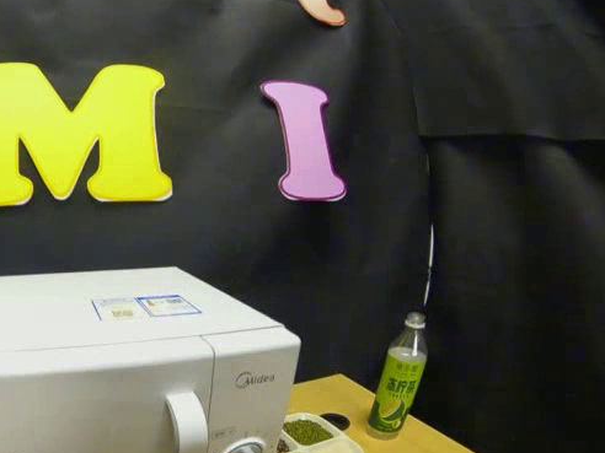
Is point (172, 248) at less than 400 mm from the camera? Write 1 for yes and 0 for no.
0
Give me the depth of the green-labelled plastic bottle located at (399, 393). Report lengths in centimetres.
approx. 48.9 cm
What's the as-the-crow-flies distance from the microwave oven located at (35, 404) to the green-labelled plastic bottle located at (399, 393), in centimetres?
approx. 46.1 cm
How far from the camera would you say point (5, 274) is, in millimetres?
approx. 439 mm
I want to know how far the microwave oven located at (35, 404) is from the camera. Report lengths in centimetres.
approx. 15.4 cm
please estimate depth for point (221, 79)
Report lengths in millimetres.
approx. 702 mm
